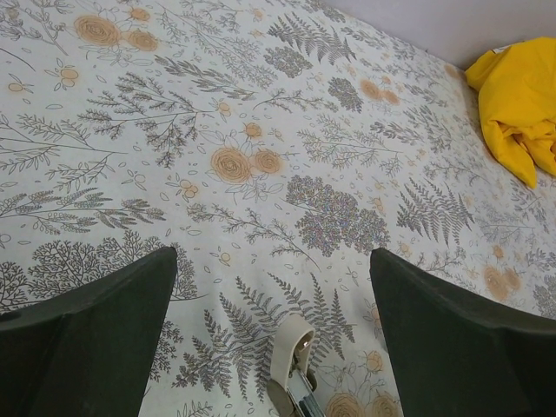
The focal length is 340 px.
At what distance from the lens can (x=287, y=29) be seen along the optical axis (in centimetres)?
47.2

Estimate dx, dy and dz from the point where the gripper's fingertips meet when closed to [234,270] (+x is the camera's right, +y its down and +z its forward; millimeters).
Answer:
(-34, 28, 126)

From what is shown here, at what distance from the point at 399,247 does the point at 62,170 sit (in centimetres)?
32.9

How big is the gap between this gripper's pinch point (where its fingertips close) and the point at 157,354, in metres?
0.132

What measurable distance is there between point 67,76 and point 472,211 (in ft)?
1.668

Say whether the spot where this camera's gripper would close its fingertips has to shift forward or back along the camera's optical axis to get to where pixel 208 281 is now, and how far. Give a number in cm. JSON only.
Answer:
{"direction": "forward", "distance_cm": 11.3}

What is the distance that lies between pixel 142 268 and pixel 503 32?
801 millimetres

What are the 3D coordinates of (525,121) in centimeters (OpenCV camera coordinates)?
(43.1, -16.2, 58.7)

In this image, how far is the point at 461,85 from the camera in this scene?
668 millimetres

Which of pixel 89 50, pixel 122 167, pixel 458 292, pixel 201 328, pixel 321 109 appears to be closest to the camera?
pixel 458 292

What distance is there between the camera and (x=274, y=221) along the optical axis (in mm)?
315

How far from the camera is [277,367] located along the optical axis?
222 millimetres

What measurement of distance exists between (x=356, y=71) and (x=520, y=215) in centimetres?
35.2

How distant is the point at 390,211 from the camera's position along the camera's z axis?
39.7 centimetres

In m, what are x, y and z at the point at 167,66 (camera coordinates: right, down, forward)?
(-0.115, -0.149, 0.341)

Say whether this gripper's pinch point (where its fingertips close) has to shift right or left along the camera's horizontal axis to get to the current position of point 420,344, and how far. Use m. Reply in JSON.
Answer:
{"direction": "right", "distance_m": 0.045}

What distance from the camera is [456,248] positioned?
1.391 ft

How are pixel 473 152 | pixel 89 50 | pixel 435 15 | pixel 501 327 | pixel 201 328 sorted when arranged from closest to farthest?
1. pixel 501 327
2. pixel 201 328
3. pixel 89 50
4. pixel 473 152
5. pixel 435 15

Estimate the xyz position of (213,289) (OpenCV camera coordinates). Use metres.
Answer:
(-0.051, 0.059, 0.261)

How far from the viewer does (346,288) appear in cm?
31.8

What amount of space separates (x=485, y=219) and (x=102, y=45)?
52.3 cm

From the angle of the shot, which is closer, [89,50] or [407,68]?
[89,50]

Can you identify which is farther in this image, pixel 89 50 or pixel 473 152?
pixel 473 152

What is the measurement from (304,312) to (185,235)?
0.388 feet

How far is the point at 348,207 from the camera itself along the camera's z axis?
1.208ft

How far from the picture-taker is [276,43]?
17.52 inches

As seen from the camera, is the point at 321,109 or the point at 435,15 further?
the point at 435,15
